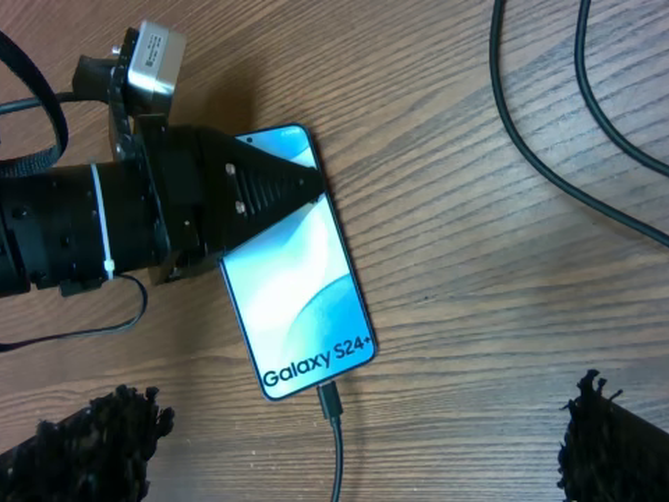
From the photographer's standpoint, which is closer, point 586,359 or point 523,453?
point 586,359

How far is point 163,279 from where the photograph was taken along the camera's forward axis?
0.256 m

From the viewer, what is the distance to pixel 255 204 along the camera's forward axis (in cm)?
25.2

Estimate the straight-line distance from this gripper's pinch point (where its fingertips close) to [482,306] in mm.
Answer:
183

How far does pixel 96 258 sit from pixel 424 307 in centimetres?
17.8

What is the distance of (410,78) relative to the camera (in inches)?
10.46

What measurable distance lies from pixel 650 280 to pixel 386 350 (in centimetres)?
15.4

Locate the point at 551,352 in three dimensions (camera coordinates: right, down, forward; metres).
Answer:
(0.121, 0.056, 0.243)

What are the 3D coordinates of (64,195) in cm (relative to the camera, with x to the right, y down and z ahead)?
(-12.0, -2.5, 21.0)

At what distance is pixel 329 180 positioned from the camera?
29.8 cm

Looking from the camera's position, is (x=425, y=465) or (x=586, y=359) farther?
(x=425, y=465)

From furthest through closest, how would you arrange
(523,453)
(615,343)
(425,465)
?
1. (425,465)
2. (523,453)
3. (615,343)

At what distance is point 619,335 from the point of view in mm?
226

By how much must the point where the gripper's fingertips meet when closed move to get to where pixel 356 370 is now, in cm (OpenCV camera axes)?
(0.9, 4.5, 20.8)

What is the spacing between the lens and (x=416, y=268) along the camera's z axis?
27.6 centimetres

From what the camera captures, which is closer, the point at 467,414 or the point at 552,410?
the point at 552,410

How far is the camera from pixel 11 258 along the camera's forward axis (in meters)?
0.203

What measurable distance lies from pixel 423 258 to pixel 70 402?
1.267 feet

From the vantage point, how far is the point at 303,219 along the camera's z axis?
0.287 metres

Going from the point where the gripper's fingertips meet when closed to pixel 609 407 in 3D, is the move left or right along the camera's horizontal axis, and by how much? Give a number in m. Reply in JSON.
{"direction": "right", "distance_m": 0.044}

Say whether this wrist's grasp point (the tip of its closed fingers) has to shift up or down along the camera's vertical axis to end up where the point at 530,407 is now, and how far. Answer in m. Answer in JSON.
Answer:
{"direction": "down", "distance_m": 0.056}

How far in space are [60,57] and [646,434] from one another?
0.495 meters

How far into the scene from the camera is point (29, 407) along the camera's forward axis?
0.489m

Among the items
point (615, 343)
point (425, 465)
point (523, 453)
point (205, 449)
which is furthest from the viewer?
point (205, 449)

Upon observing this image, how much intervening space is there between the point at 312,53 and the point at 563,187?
177 millimetres

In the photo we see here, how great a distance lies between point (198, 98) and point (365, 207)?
15.9 centimetres

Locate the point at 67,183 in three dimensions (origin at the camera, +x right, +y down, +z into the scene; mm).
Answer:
(-121, -31, 213)
